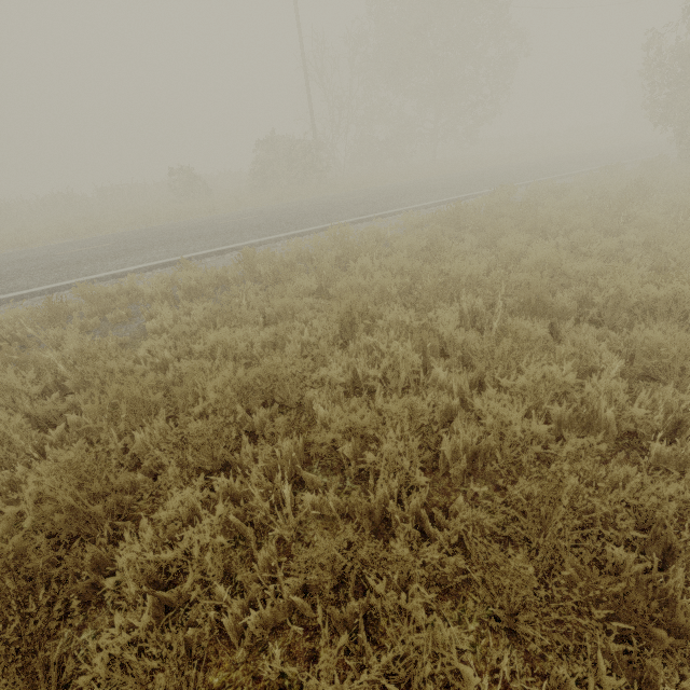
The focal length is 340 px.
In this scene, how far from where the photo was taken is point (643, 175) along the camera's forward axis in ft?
39.6

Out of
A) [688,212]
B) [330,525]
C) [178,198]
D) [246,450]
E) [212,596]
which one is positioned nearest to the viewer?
[212,596]

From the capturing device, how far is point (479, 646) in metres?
1.89

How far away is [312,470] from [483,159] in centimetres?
2960

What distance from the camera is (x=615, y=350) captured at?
12.4 ft

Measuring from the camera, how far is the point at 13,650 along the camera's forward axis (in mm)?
1653

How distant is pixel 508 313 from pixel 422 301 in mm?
1314

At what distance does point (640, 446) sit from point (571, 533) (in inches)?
55.0

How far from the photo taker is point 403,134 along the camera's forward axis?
27.8 meters

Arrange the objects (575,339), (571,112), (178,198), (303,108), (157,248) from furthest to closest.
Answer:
(571,112)
(303,108)
(178,198)
(157,248)
(575,339)

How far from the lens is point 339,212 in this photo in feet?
40.5

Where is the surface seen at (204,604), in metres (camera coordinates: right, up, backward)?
(-0.88, -1.62, -2.16)

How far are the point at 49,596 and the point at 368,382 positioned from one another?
2.83 m

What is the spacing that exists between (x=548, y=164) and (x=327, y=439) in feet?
74.9

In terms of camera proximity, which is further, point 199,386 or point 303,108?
point 303,108

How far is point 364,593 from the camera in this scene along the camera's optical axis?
2170mm

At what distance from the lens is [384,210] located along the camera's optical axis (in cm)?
1212

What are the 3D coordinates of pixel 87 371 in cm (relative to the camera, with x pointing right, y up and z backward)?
(-333, -34, -447)

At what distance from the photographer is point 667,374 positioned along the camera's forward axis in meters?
3.26

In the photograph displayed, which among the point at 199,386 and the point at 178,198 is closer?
the point at 199,386

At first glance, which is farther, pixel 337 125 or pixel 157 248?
pixel 337 125
